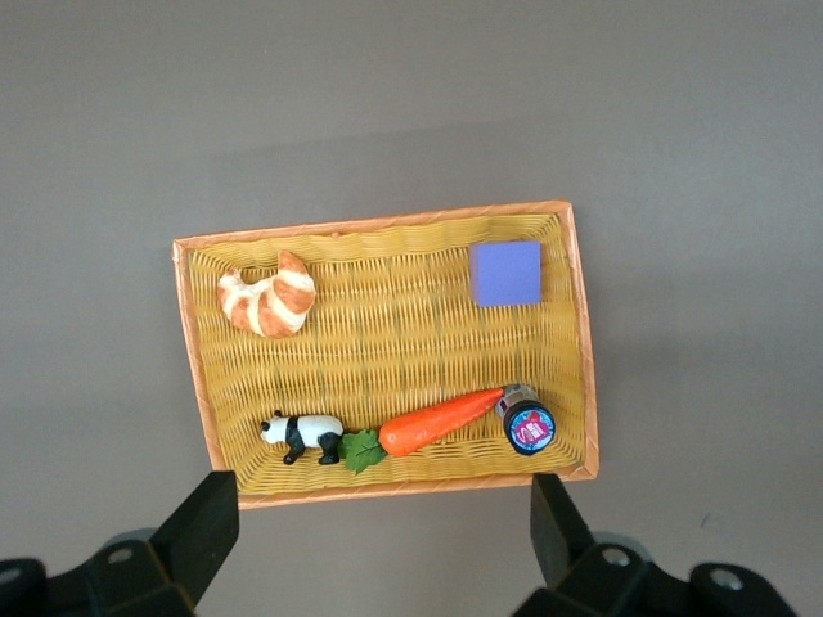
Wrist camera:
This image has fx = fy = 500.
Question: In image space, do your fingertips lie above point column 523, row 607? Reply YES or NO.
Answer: YES

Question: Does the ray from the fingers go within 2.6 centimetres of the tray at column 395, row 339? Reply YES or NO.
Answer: YES

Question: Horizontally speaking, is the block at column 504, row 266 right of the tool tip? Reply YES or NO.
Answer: YES

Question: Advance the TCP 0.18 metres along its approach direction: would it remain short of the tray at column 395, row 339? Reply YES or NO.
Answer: YES

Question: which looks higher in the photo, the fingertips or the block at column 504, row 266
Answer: the block at column 504, row 266

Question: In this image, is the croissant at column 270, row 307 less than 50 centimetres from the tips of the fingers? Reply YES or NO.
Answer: YES

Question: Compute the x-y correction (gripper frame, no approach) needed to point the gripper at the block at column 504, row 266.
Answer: 9.6 centimetres to the right and 8.0 centimetres up

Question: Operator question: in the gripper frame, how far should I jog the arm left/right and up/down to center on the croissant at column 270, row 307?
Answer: 13.7 centimetres to the left and 3.8 centimetres up

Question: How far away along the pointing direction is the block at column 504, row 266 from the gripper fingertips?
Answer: around 32.5 centimetres

